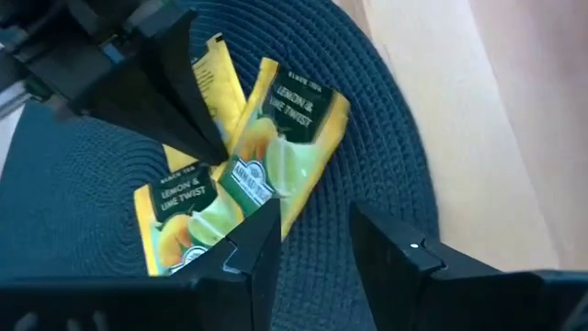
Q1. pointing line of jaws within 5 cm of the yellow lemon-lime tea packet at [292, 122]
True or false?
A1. True.

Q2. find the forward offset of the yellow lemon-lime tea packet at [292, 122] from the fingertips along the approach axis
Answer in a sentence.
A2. Counting only the direction the gripper points, the yellow lemon-lime tea packet at [292, 122] is ahead of the jaw tips by 45 mm.

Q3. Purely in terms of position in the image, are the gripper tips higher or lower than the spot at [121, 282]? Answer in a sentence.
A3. In the image, the gripper tips appear higher than the spot at [121, 282].

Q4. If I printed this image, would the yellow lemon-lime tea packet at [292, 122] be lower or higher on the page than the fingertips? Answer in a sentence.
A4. The yellow lemon-lime tea packet at [292, 122] is higher in the image.

